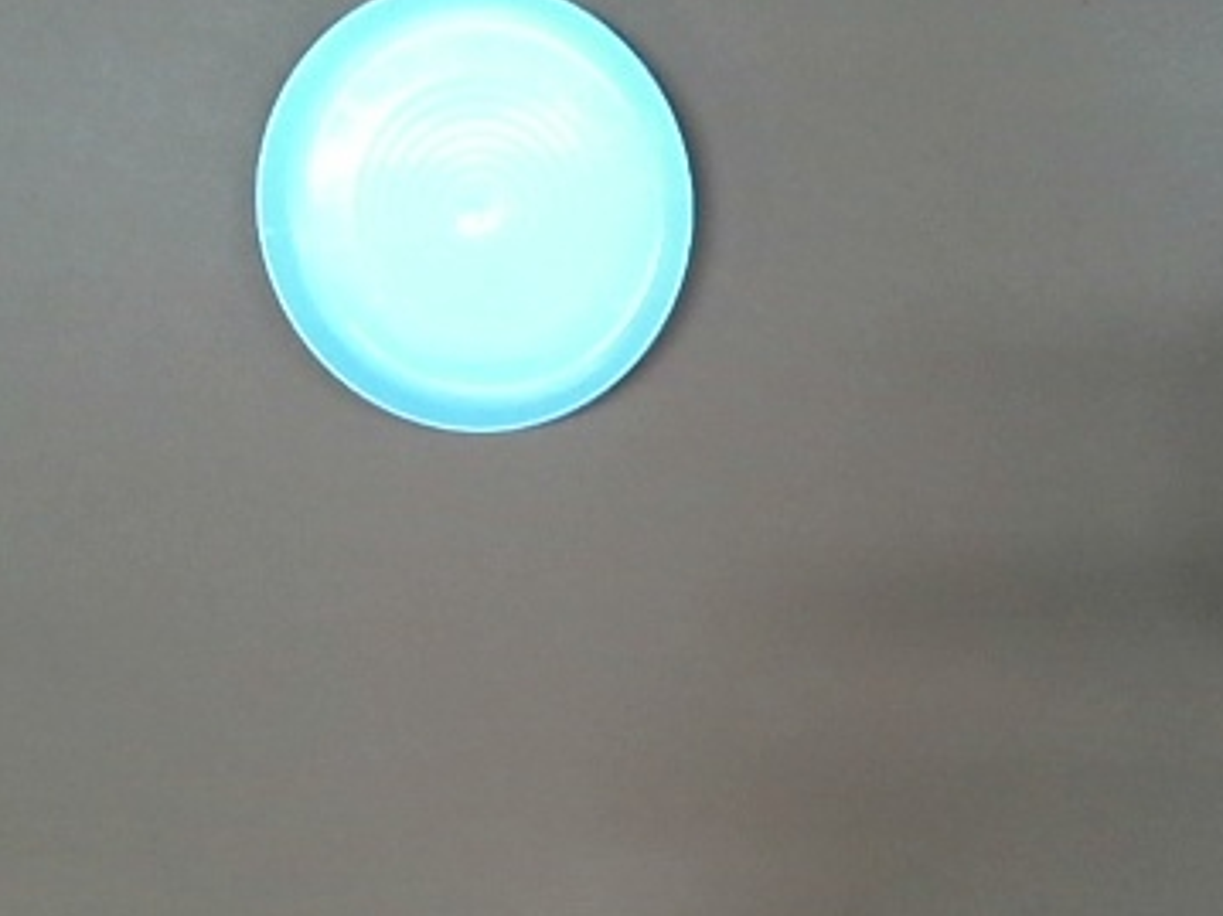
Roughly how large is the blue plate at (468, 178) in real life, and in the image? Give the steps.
Physical size: about 18.3 cm
Edges: (315, 45), (633, 362)
Size in the image = sqrt((633 - 315)^2 + (362 - 45)^2) = 449 px
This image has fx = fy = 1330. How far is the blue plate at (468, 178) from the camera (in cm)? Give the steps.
Depth = focal length * physical size / size in the image = 1330 * 18.3 / 449 = 54.2 cm
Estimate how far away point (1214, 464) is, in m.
0.581
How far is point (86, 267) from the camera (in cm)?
58.3
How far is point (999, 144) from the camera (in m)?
0.550
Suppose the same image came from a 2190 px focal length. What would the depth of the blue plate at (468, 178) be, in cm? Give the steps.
Depth = focal length * physical size / size in the image = 2190 * 18.3 / 449 = 89.3 cm
